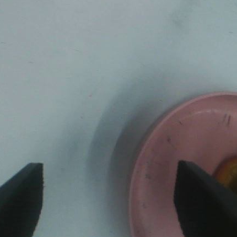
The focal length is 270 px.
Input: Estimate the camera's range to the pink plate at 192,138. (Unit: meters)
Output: approximately 0.274 m
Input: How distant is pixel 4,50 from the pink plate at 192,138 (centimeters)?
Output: approximately 18.9 cm
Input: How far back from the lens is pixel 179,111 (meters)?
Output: approximately 0.257 m
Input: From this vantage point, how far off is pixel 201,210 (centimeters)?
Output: approximately 9.6 cm
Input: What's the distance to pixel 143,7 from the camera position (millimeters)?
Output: approximately 261 mm
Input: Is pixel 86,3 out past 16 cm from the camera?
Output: yes
